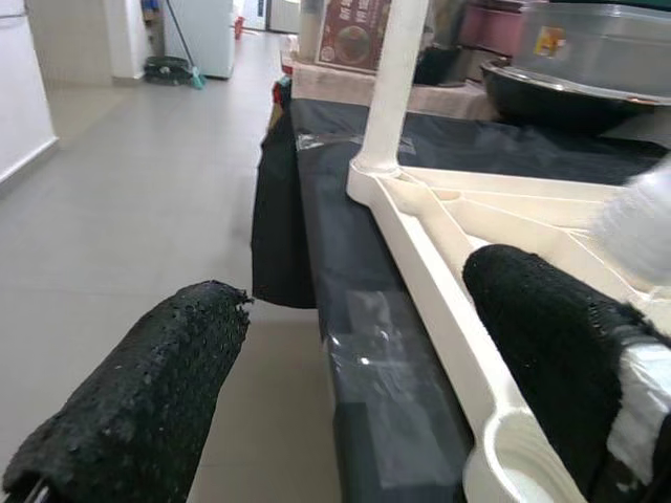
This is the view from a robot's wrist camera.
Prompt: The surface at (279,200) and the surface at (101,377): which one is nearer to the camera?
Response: the surface at (101,377)

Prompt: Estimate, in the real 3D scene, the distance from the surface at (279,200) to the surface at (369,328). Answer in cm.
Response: approximately 57.1cm

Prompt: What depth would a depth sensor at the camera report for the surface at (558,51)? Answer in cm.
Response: approximately 87.1cm

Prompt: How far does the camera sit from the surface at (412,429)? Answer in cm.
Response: approximately 23.3cm

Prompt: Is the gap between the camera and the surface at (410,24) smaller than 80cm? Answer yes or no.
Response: yes

